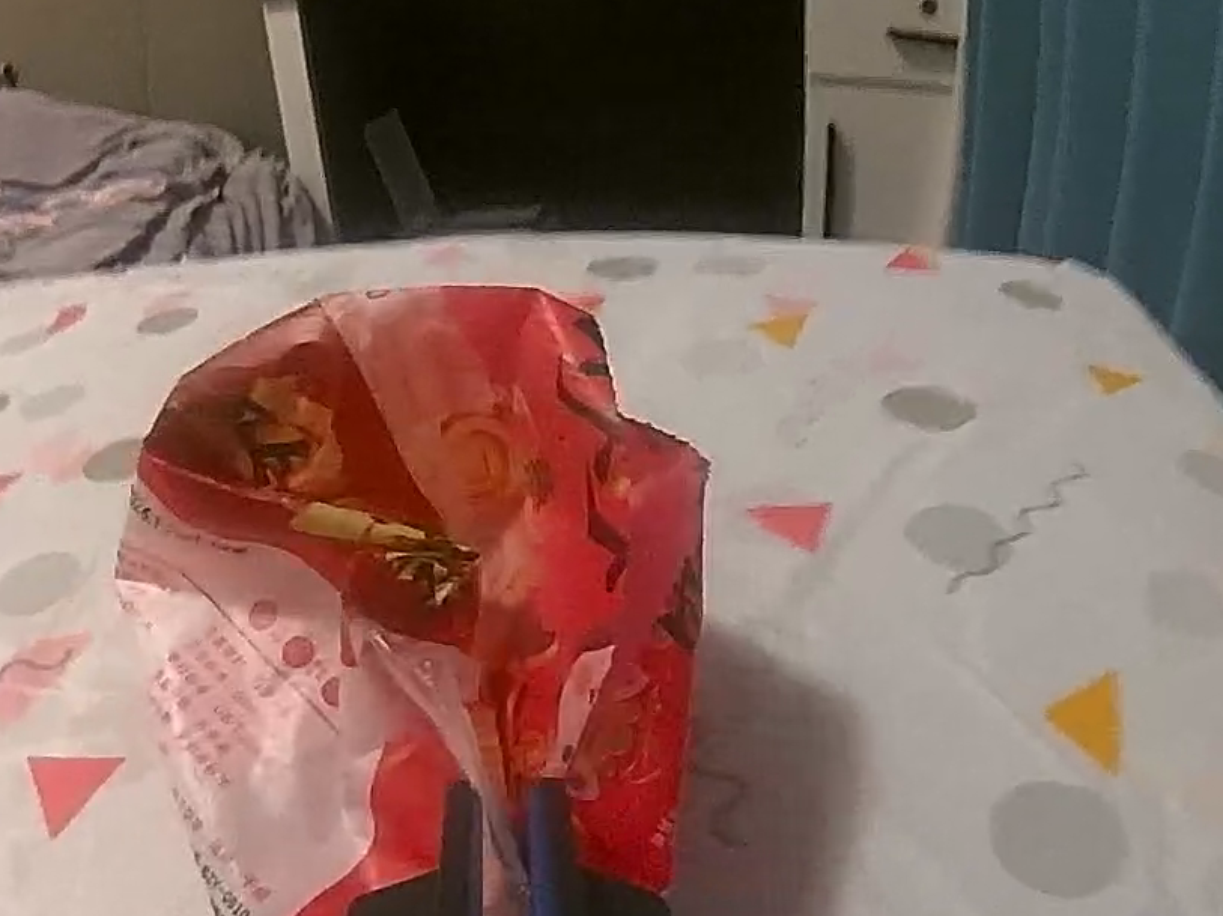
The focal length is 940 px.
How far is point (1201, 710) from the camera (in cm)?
18.4
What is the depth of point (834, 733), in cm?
19.7
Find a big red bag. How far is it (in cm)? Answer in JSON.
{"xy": [411, 560], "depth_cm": 14.7}
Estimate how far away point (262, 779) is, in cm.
14.0
